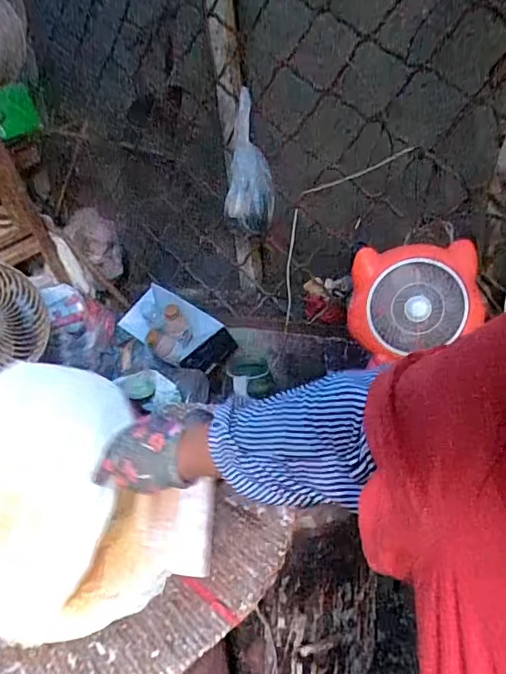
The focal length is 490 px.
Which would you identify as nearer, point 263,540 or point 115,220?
point 263,540

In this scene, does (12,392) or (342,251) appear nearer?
(12,392)

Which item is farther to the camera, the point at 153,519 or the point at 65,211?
the point at 65,211

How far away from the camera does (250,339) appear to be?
138.2cm

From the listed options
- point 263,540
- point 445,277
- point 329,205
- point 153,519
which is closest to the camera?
point 153,519

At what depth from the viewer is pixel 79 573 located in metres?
0.595

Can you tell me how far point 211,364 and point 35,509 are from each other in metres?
0.823

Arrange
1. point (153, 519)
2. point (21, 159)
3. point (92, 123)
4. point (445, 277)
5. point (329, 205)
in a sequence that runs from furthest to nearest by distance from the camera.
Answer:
point (21, 159) > point (92, 123) > point (329, 205) > point (445, 277) > point (153, 519)

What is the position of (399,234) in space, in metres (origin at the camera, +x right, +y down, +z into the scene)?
(0.356, -0.249, 1.188)

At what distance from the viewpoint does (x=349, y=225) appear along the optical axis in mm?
1172

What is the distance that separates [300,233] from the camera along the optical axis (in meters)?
1.208

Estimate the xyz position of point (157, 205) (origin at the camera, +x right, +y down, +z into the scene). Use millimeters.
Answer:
(-298, -410, 1532)

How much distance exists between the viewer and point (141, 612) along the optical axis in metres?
0.583

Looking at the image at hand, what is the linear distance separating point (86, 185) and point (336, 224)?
1041mm

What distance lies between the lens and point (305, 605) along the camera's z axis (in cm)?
80.3

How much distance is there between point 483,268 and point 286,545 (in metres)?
0.705

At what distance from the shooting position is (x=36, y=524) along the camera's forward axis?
1.919ft

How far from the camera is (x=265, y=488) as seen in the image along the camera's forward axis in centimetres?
46.9

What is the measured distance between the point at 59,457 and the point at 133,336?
86.2 centimetres

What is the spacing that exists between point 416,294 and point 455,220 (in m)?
0.177

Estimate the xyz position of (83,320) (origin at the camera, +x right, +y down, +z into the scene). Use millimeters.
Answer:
(-470, -45, 1359)

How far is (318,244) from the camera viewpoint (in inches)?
47.99

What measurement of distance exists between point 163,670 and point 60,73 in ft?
5.318
